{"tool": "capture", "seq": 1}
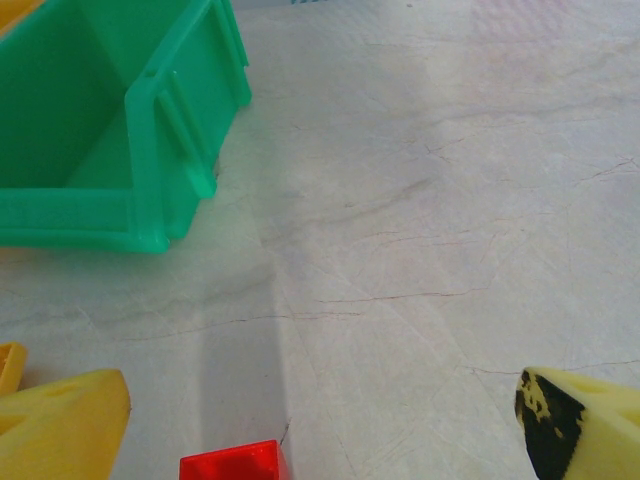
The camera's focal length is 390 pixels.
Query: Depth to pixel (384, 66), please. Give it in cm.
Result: Its depth is about 28.7 centimeters.
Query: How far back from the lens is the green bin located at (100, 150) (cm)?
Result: 27.3 centimeters, roughly.
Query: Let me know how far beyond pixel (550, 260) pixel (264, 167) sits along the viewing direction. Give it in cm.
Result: by 6.8 centimeters
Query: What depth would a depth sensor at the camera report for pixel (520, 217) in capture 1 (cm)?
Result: It's 18.8 centimeters away.
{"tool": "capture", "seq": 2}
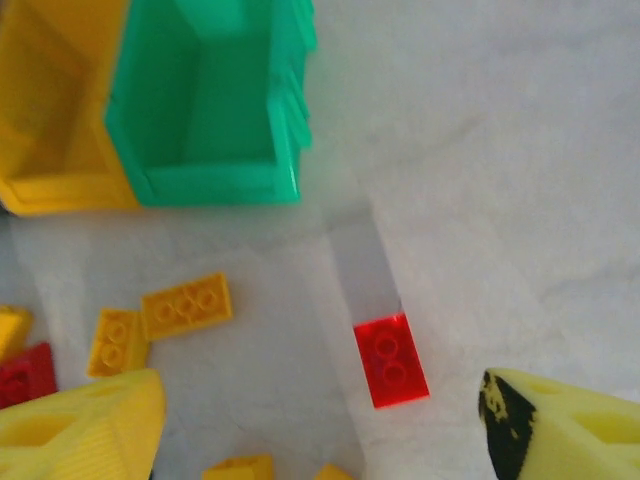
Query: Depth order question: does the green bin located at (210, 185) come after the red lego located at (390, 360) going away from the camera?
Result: Yes.
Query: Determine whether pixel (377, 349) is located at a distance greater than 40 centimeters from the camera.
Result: No.
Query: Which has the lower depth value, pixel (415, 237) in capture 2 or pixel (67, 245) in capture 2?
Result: Pixel (415, 237) in capture 2, I think.
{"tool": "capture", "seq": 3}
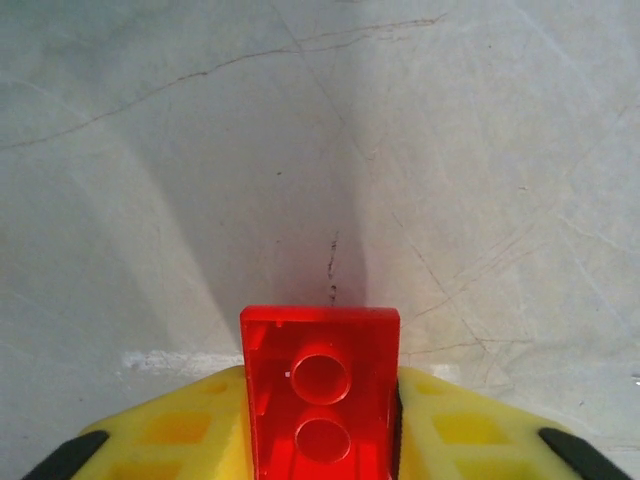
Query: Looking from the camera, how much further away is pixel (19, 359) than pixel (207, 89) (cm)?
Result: 2.9 centimeters more distance.
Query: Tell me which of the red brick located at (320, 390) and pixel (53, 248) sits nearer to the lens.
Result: Closer: the red brick located at (320, 390)
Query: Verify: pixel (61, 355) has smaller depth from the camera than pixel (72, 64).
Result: No.
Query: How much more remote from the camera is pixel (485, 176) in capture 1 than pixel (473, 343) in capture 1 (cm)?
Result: About 5.1 centimeters further away.
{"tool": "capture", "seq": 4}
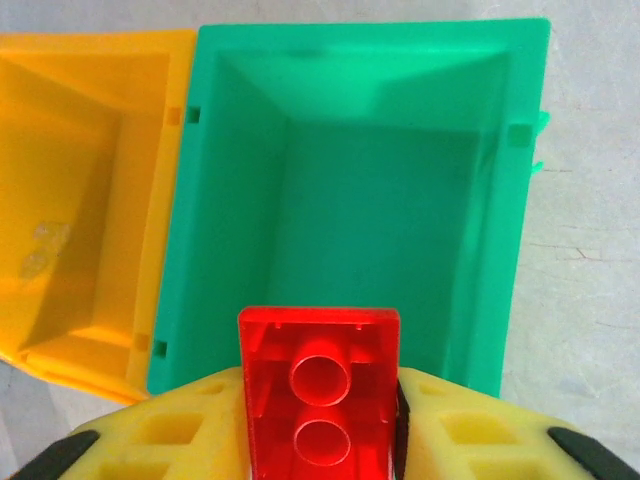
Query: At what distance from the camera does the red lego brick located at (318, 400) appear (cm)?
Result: Close to 7.9 centimeters.
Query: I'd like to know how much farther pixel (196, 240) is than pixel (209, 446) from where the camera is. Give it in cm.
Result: I'd say 9.0 centimeters.
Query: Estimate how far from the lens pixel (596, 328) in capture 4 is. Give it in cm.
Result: 17.2 centimeters or so.
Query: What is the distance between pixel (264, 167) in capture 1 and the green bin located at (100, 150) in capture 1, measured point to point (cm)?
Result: It's about 12.5 centimeters.
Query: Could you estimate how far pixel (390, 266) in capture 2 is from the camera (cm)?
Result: Somewhere near 26.1 centimeters.
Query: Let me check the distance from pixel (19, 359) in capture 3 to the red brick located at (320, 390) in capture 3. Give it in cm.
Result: About 10.1 centimeters.
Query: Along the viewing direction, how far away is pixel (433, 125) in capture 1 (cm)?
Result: 23.8 centimeters or so.
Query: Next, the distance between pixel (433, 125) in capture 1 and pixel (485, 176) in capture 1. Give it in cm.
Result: About 5.1 centimeters.
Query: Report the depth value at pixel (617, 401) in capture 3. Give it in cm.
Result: I'd estimate 9.9 centimeters.
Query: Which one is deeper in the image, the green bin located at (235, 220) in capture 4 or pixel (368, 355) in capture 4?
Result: The green bin located at (235, 220) in capture 4.
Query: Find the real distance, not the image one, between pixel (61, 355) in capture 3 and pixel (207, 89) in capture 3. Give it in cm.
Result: Close to 9.1 centimeters.
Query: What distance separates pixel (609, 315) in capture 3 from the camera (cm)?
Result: I'd estimate 9.4 centimeters.
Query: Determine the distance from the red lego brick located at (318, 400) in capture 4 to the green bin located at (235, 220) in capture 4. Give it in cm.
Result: Around 11.1 centimeters.
